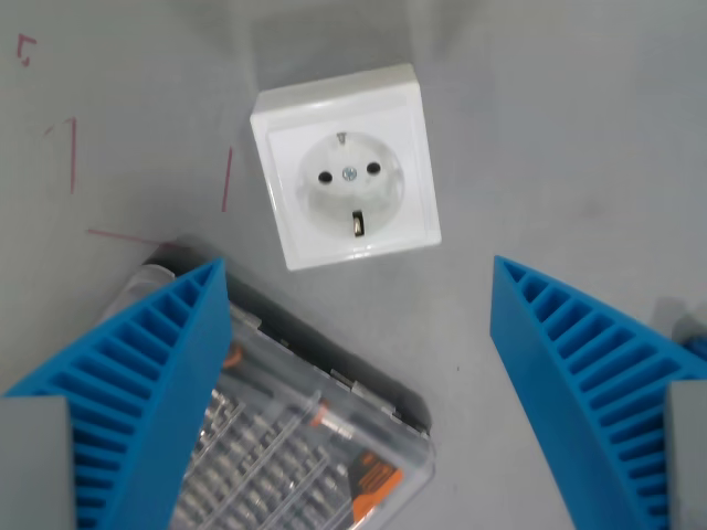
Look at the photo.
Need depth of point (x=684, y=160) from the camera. 29.1 centimeters.
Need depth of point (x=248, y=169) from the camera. 29.2 centimeters.
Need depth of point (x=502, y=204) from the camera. 29.9 centimeters.
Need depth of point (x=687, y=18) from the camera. 26.7 centimeters.
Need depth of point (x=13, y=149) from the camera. 28.9 centimeters.
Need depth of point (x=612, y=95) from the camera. 27.9 centimeters.
